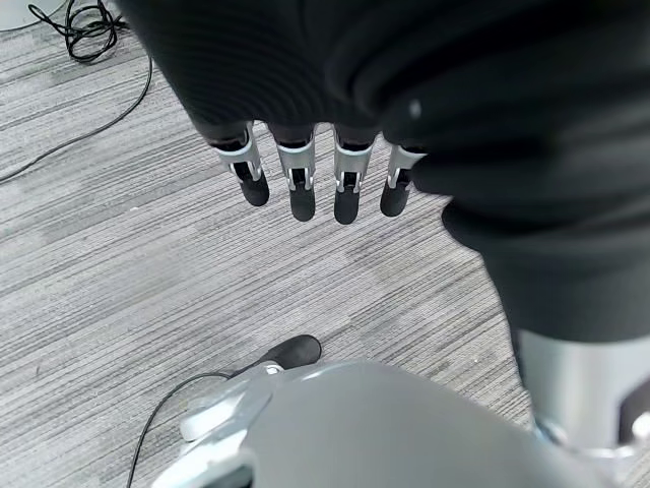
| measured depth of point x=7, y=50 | 0.628 m. |
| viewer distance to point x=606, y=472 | 0.065 m. |
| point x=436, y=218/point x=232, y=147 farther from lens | Point x=436, y=218. |
